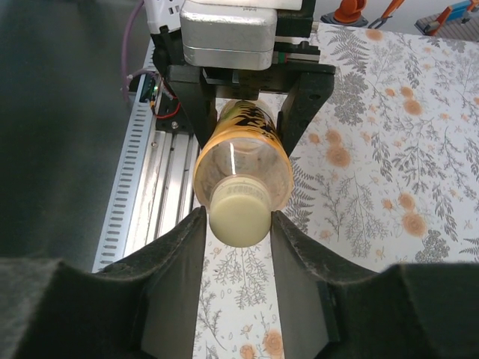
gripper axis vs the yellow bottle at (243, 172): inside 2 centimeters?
Yes.
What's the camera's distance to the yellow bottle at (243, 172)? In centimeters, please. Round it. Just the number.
16
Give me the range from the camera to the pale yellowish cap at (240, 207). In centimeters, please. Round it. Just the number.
14
